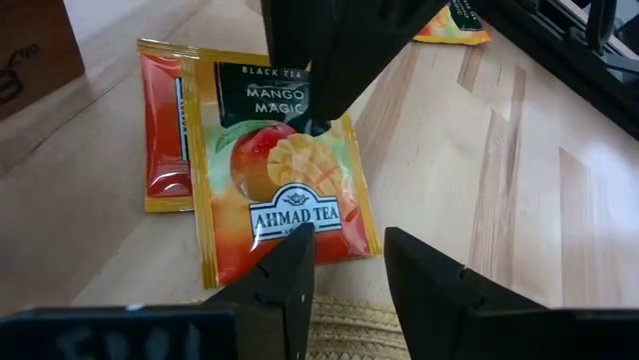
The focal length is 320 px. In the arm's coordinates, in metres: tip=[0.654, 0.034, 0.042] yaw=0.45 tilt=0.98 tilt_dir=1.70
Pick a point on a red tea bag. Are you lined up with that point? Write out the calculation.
Red tea bag: at (165, 135)
Spot straight below the gripper: (341, 246)
Error right in the image ≈ -0.066 m
Error up in the image ≈ 0.027 m
Image right, in the arm's axes = (cos(yaw), sin(yaw)) = (cos(0.45), sin(0.45)) = (0.900, 0.435)
Image up, in the arm's axes = (-sin(yaw), cos(yaw)) = (-0.435, 0.900)
Move = error right × image right + error up × image up = -0.066 × (0.900, 0.435) + 0.027 × (-0.435, 0.900) = (-0.071, -0.004) m
New position = tip + move = (0.654, 0.034) + (-0.071, -0.004) = (0.583, 0.030) m
Distance to move = √((-0.071)² + (-0.004)²) = 0.071 m
Lined up (within 0.02 m)? 0.071 ≥ 0.02, so no
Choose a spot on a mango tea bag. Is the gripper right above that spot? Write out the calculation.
Mango tea bag: at (281, 195)
Spot straight below the gripper: (341, 246)
Error right in the image ≈ -0.025 m
Error up in the image ≈ 0.013 m
Image right, in the arm's axes = (cos(yaw), sin(yaw)) = (cos(0.45), sin(0.45)) = (0.900, 0.435)
Image up, in the arm's axes = (-sin(yaw), cos(yaw)) = (-0.435, 0.900)
Move = error right × image right + error up × image up = -0.025 × (0.900, 0.435) + 0.013 × (-0.435, 0.900) = (-0.028, 0.001) m
New position = tip + move = (0.654, 0.034) + (-0.028, 0.001) = (0.626, 0.035) m
Distance to move = √((-0.028)² + 0.001²) = 0.028 m
Lined up (within 0.02 m)? 0.028 ≥ 0.02, so no
